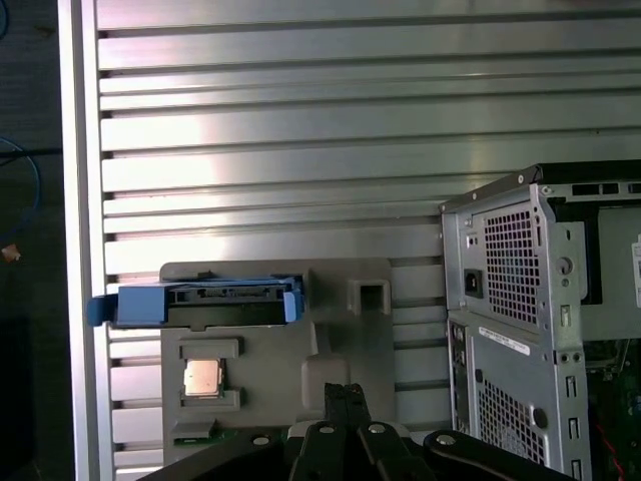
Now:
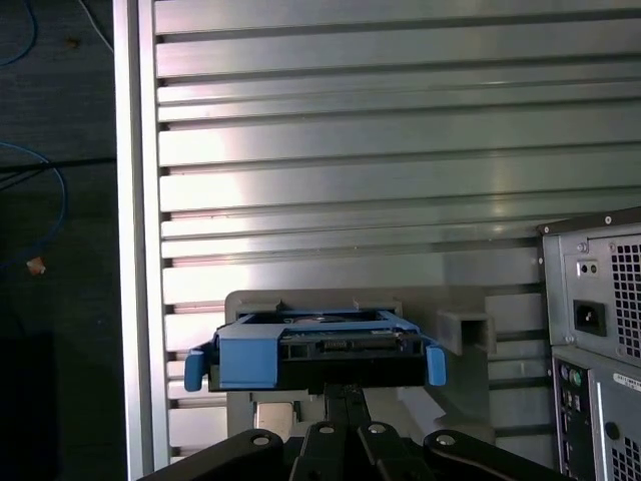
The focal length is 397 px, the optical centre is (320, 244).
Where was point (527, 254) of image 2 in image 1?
[431, 230]
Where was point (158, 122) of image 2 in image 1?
[101, 111]
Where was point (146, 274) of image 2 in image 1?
[90, 247]
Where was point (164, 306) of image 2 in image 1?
[106, 276]
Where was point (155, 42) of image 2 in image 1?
[97, 37]
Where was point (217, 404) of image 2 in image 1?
[154, 362]
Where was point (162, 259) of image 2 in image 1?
[105, 233]
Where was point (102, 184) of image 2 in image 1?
hidden
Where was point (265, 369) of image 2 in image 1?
[155, 310]
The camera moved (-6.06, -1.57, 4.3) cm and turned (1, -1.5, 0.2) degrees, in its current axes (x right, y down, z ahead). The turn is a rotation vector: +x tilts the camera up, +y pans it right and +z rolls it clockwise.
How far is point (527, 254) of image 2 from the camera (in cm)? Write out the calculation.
In image 1: (431, 230)
Lens distortion: small
Corrected for the turn = (431, 230) rotated by (-1, 1.5, -0.2) degrees = (442, 236)
Parallax in x = 442 - 527 = -85 px
Pixels from centre = 442 - 320 = 122 px
Depth = (focal length × move right - pixels from centre × move ahead) / parallax = (397 × (-6.06) - 122 × 4.3) / (-85) = (-2405.82 - 524.6) / (-85) = -2930.42 / (-85) = 34.5 cm
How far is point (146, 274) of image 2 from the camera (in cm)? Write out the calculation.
In image 1: (90, 247)
Lens distortion: small
Corrected for the turn = (90, 247) rotated by (-1, 1.5, -0.2) degrees = (104, 255)
Parallax in x = 104 - 146 = -42 px
Pixels from centre = 104 - 320 = -216 px
Depth = (focal length × move right - pixels from centre × move ahead) / parallax = (397 × (-6.06) - (-216) × 4.3) / (-42) = (-2405.82 - (-928.8)) / (-42) = -1477.02 / (-42) = 35.2 cm
